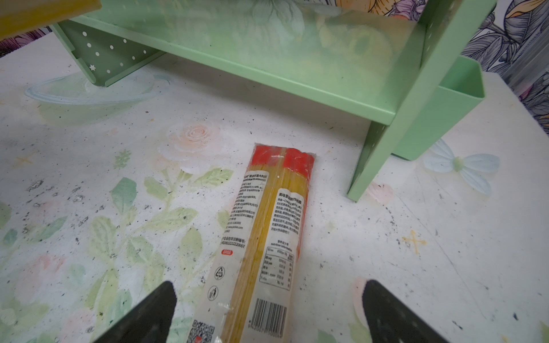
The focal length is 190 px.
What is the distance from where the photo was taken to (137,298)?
0.622 ft

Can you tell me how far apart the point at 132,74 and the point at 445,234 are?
1.946ft

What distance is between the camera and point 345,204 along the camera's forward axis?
24.7 cm

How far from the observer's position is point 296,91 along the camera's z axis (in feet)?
0.558

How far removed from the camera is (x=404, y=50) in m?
0.199

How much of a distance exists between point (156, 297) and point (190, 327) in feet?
0.346

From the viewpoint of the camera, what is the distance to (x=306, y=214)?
0.786ft

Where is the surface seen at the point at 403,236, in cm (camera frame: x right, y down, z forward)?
(15.8, 6.0, 22.5)

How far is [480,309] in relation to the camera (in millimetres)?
188

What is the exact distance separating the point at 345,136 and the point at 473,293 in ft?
0.744

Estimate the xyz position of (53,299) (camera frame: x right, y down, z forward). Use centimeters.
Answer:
(-21.2, 10.8, 18.8)

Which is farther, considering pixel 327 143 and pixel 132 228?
pixel 327 143

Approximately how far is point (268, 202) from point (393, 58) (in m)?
0.185

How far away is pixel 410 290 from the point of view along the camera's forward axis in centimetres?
19.6

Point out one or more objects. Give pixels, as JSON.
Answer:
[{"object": "red-ended clear bag", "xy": [268, 222]}]

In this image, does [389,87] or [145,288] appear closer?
[389,87]

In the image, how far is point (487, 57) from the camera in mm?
433
